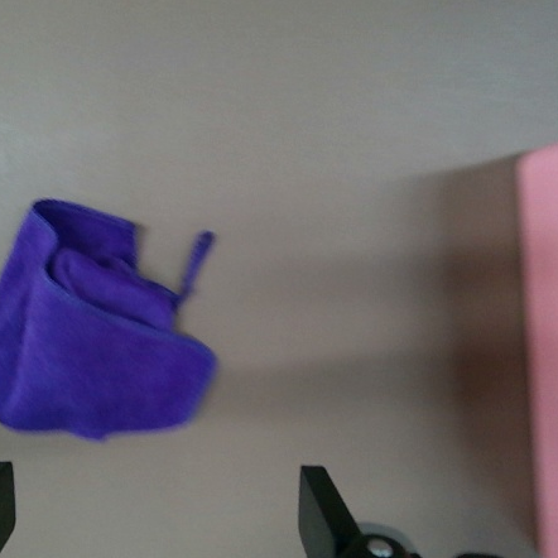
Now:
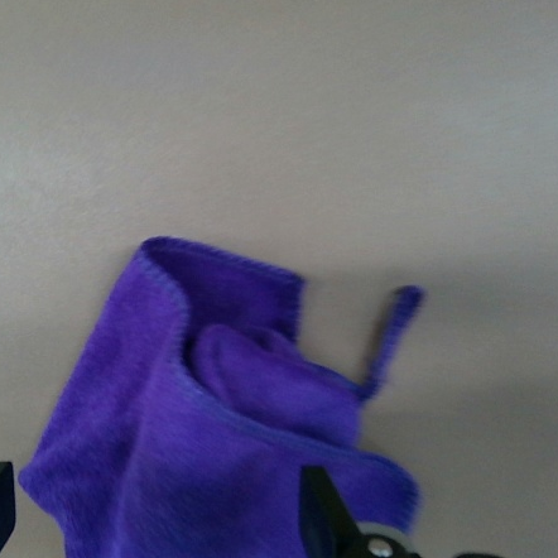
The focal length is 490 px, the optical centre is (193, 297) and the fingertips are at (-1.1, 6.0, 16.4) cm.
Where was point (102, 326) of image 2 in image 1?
[13, 255]
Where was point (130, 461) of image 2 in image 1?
[25, 335]
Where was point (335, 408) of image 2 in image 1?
[153, 304]
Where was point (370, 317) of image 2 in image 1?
[182, 250]
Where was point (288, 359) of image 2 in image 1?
[124, 274]
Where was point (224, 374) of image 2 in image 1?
[72, 278]
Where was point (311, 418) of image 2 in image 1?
[137, 310]
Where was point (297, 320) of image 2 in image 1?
[134, 251]
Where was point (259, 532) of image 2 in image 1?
[103, 376]
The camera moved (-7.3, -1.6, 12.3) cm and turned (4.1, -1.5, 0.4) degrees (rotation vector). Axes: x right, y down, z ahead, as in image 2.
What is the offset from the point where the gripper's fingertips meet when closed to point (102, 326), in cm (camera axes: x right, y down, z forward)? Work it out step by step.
Match in image 1: (13, 255)
Lens distortion: small
Without the rotation = (13, 255) rotated by (-4.1, 1.5, -0.4) degrees = (28, 292)
Shift in x = 28 − 102 = -74 px
Pixels from centre = 28 − 193 = -165 px
Depth = (focal length × move right − pixels from centre × move ahead) / shift = (490 × (-7.3) − (-165) × 12.3) / (-74) = (-3577 − (-2029.5)) / (-74) = -1547.5 / (-74) = 20.9 cm
Right of the camera = (x − centre x) × depth / focal length = (102 − 193) × 20.9 / 490 = -3.9 cm
Down from the camera = (y − centre y) × depth / focal length = (326 − 297) × 20.9 / 490 = 1.2 cm
Offset = (right, down, depth) − fingertips = (-3.9, 1.2, 20.9) − (-1.1, 6.0, 16.4) = (-2.8, -4.8, 4.5) cm
Between the fingers? no
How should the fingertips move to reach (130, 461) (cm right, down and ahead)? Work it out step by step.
Match in image 1: (25, 335)
Lens distortion: small
Without the rotation = (25, 335) rotated by (-4.1, 1.5, -0.4) degrees = (38, 371)
Shift in x = 38 − 130 = -92 px
Pixels from centre = 38 − 193 = -155 px
Depth = (focal length × move right − pixels from centre × move ahead) / shift = (490 × (-7.3) − (-155) × 12.3) / (-92) = (-3577 − (-1906.5)) / (-92) = -1670.5 / (-92) = 18.2 cm
Right of the camera = (x − centre x) × depth / focal length = (130 − 193) × 18.2 / 490 = -2.3 cm
Down from the camera = (y − centre y) × depth / focal length = (461 − 297) × 18.2 / 490 = 6.1 cm
Offset = (right, down, depth) − fingertips = (-2.3, 6.1, 18.2) − (-1.1, 6.0, 16.4) = (-1.2, 0.1, 1.8) cm
Between the fingers? no
